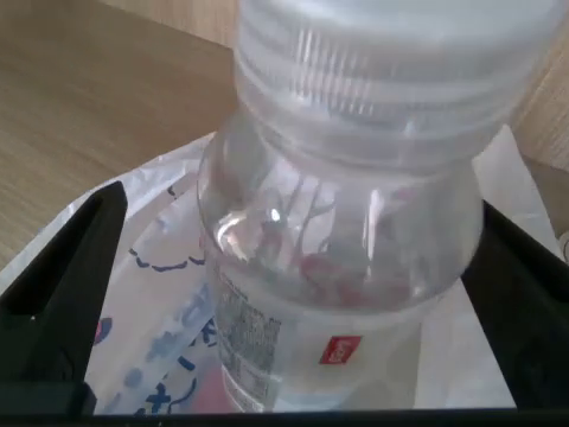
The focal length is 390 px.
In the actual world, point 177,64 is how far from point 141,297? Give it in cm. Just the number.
26.2

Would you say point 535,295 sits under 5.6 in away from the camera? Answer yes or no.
yes

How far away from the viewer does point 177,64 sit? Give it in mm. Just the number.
356

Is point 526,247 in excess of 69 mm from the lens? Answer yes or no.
yes

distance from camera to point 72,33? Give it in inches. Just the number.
15.0

